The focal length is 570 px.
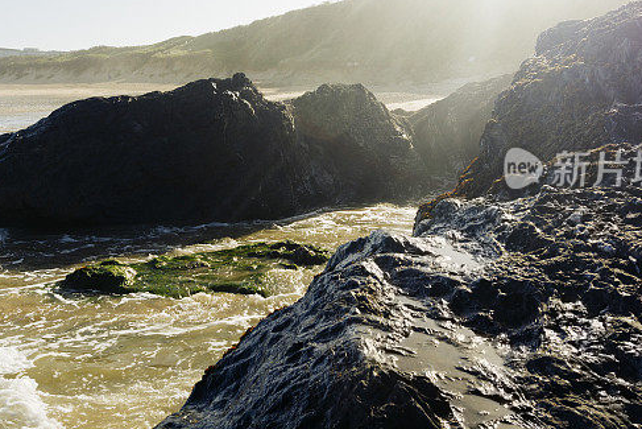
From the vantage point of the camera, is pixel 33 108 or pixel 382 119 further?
pixel 33 108

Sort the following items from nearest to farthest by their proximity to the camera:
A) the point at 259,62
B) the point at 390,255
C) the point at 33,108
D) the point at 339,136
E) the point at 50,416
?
the point at 390,255 < the point at 50,416 < the point at 339,136 < the point at 33,108 < the point at 259,62

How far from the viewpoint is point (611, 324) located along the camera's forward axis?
317 cm

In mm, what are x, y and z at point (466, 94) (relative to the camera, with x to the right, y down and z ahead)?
(4045, -3405, 16159)

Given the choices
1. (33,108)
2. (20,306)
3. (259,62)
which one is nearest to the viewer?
(20,306)

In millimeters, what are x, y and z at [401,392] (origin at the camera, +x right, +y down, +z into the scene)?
(339, 762, 2565)

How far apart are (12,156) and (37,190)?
990 mm

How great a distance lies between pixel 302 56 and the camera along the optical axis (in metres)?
54.4

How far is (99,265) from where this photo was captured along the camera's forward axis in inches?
324

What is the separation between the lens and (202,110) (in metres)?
12.1

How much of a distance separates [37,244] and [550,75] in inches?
350

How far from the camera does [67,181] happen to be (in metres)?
11.0

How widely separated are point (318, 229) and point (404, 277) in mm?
7617

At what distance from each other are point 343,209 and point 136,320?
22.4ft

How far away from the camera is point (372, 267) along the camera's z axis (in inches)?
150

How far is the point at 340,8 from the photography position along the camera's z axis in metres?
59.2

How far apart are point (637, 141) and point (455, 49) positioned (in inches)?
1752

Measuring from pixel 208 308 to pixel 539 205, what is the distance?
4423 mm

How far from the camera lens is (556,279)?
3.56 metres

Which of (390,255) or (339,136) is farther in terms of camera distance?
(339,136)

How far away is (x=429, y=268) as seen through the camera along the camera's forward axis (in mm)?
3794

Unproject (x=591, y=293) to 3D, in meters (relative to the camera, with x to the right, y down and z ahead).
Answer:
(1.51, 0.43, 3.39)
